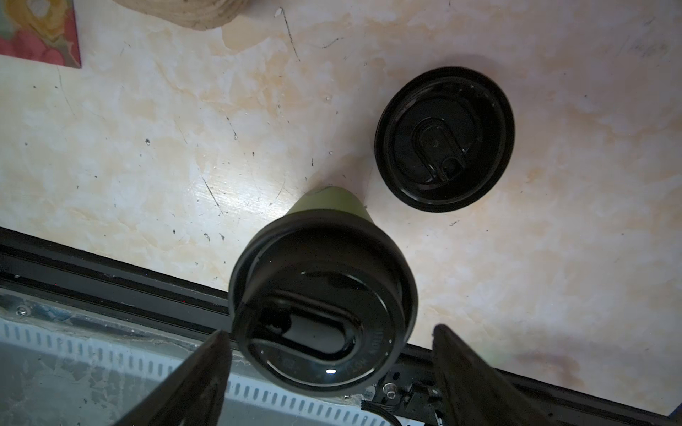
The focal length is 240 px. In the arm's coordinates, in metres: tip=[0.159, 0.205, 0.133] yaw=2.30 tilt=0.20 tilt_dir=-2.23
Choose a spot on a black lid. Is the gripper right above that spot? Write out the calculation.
Black lid: pixel (320, 313)
Going straight down, the gripper lands at: (334, 330)
Offset right in the picture ≈ -0.006 m
Offset up in the picture ≈ 0.008 m
Picture right, in the arm's axes = (cos(yaw), sin(yaw)) = (cos(2.30), sin(2.30)) = (-0.666, 0.746)
Picture up, in the arm's axes = (-sin(yaw), cos(yaw)) = (-0.746, -0.666)
Move = offset right · picture right + offset up · picture up = -0.006 · (-0.666, 0.746) + 0.008 · (-0.746, -0.666) = (-0.002, -0.010) m
New position = tip + move = (0.159, 0.205) + (-0.002, -0.010) = (0.157, 0.195) m
Distance to move = √((-0.002)² + (-0.010)²) = 0.010 m
Lined up (within 0.02 m)? 0.010 < 0.02, so yes
